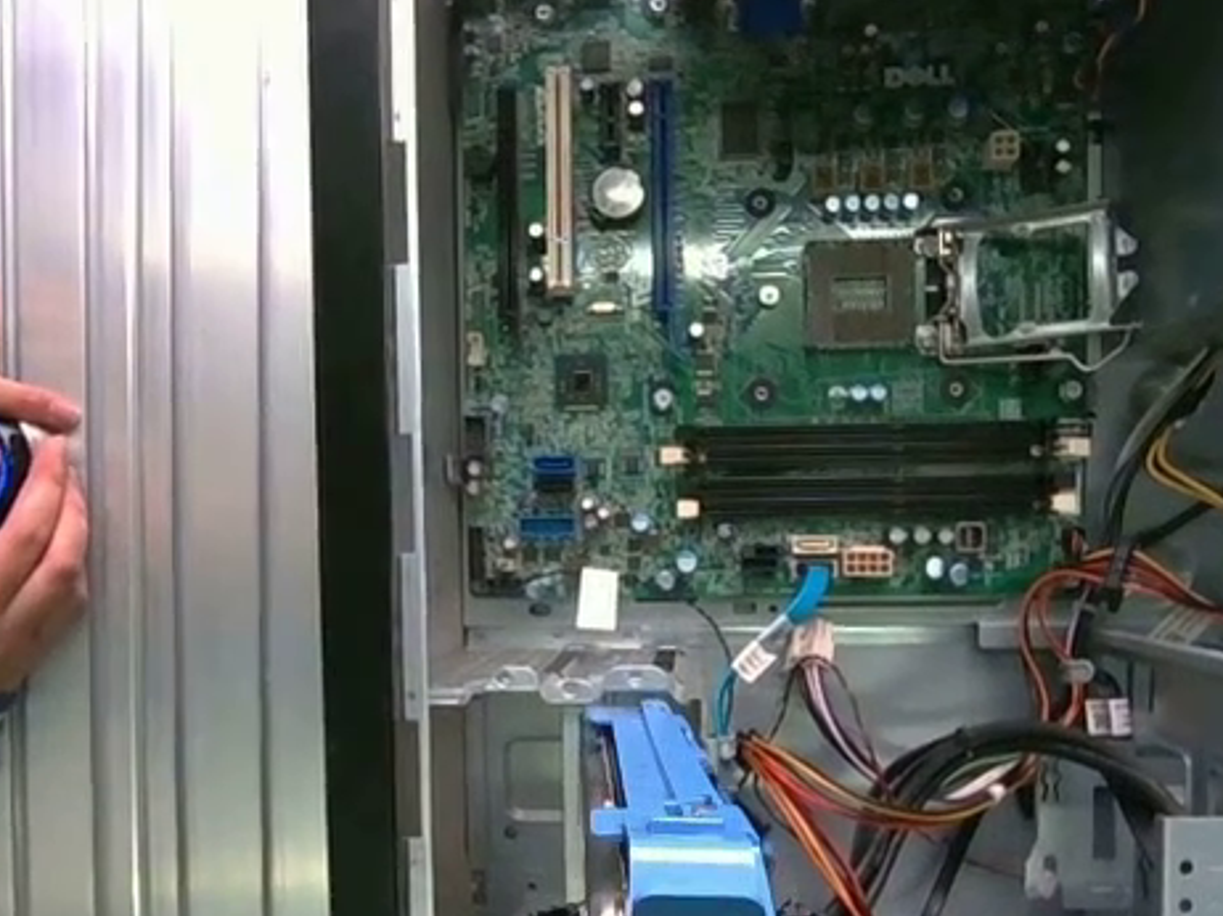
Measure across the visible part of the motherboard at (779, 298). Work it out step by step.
Real size ≈ 22.1 cm
Endpoints: (779, 1), (779, 591)
Size in pixels = 591 - 1 = 590 px
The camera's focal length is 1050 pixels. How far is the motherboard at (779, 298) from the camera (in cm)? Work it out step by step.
Distance from the camera = focal length * real size / size in pixels = 1050 * 22.1 / 590 = 39.3 cm
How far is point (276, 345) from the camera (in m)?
0.45
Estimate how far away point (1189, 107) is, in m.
0.33
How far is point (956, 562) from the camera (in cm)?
41.1
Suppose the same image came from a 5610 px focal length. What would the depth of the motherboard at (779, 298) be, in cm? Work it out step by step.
Distance from the camera = focal length * real size / size in pixels = 5610 * 22.1 / 590 = 210.1 cm
